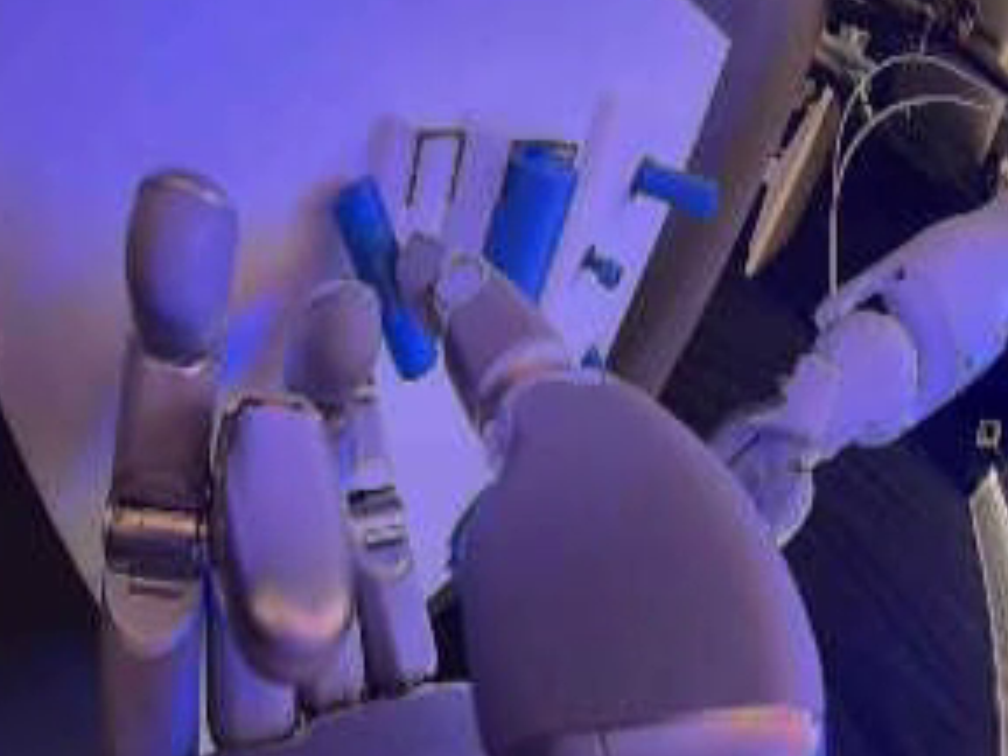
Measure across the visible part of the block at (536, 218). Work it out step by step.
True span: about 2.4 cm
Edges: (497, 207), (565, 226)
Apparent span = sqrt((565 - 497)^2 + (226 - 207)^2) = 71 px
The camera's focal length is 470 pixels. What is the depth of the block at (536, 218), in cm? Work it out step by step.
Distance = focal length * true span / apparent span = 470 * 2.4 / 71 = 15.9 cm
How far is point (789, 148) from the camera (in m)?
1.188
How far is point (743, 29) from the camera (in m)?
0.260
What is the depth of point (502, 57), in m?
0.138
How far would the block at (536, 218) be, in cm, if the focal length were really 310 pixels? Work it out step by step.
Distance = focal length * true span / apparent span = 310 * 2.4 / 71 = 10.5 cm
